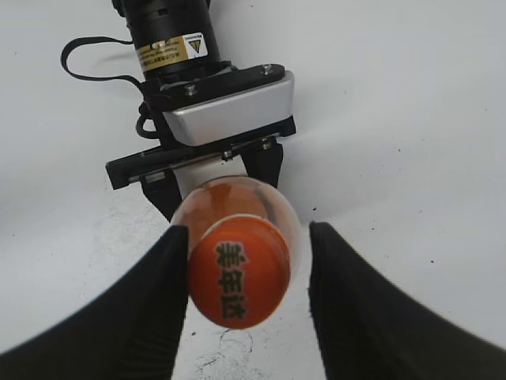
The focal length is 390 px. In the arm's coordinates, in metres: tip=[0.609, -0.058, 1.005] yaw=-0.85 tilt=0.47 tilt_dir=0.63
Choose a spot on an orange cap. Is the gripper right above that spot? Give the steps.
Orange cap: at (236, 271)
Going straight down, the gripper lands at: (250, 257)
Offset right in the picture ≈ -0.005 m
Offset up in the picture ≈ -0.001 m
Picture right, in the arm's axes = (cos(yaw), sin(yaw)) = (cos(-0.85), sin(-0.85)) = (0.660, -0.751)
Picture up, in the arm's axes = (-sin(yaw), cos(yaw)) = (0.751, 0.660)
Move = offset right × picture right + offset up × picture up = -0.005 × (0.660, -0.751) + (-0.001) × (0.751, 0.660) = (-0.004, 0.003) m
Target = tip + move = (0.609, -0.058) + (-0.004, 0.003) = (0.605, -0.055) m
Distance to move = √((-0.004)² + 0.003²) = 0.005 m
Lined up (within 0.02 m)? 0.005 < 0.02, so yes
